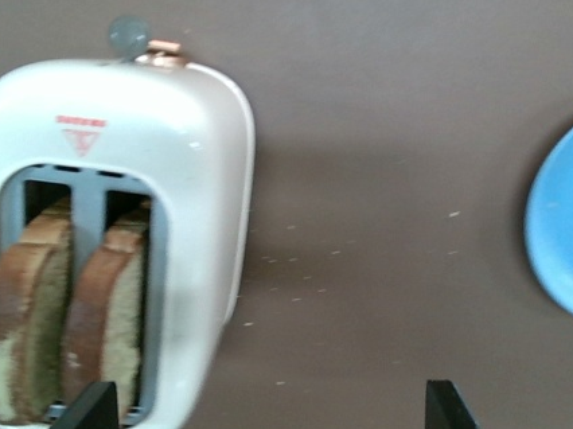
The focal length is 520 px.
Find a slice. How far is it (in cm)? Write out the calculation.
Pixel: (26, 309)
Edge pixels: (16, 424), (34, 220)
Span in the image = sqrt((34 - 16)^2 + (424 - 220)^2) = 205 px
Actual span ≈ 10.1 cm
Distance = focal length * actual span / span in the image = 520 * 10.1 / 205 = 25.6 cm
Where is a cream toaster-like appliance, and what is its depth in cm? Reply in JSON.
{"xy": [97, 140], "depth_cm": 25.4}
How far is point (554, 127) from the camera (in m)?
0.42
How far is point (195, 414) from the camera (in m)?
0.48
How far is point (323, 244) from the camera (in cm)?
44.0
